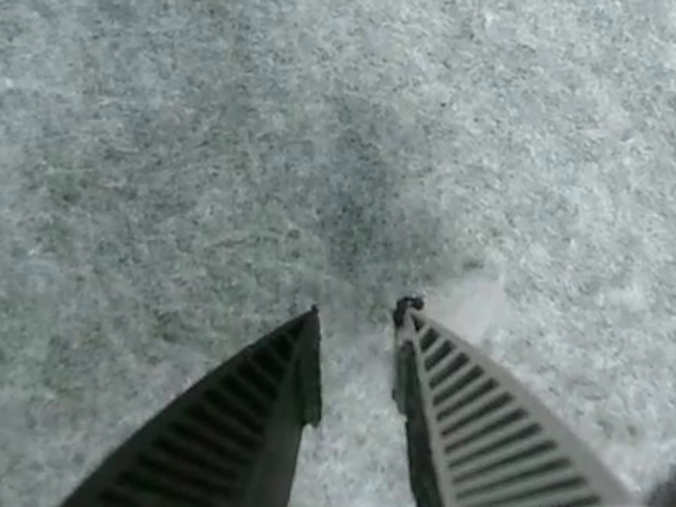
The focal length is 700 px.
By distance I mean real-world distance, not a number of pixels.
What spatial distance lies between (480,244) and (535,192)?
0.066 feet

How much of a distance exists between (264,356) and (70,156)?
64 millimetres

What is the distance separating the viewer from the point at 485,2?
6.92 inches

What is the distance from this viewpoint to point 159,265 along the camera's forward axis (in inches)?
5.74

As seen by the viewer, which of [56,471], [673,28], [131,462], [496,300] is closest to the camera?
[131,462]

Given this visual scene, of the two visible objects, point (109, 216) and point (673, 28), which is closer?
point (109, 216)

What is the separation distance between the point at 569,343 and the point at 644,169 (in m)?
0.051

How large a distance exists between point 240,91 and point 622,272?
9.9 cm

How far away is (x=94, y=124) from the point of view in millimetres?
149

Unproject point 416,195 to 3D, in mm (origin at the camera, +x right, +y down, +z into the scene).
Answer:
(18, -13, 160)

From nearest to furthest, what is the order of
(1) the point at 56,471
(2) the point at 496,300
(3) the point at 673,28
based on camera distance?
(1) the point at 56,471, (2) the point at 496,300, (3) the point at 673,28

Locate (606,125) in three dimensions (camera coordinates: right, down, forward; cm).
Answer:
(6.8, -3.2, 17.5)

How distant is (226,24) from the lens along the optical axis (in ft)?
0.524

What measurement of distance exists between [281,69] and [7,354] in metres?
0.082

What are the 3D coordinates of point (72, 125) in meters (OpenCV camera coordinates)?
(-0.055, -0.027, 0.148)

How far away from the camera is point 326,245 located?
0.154 m

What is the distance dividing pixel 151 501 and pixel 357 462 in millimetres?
64

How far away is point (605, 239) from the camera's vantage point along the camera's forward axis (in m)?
0.168

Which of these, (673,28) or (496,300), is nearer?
(496,300)

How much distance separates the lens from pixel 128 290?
0.144 m

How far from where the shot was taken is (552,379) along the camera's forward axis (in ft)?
0.518

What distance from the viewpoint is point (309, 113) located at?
0.159 metres

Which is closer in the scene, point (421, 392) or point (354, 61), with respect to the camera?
point (421, 392)
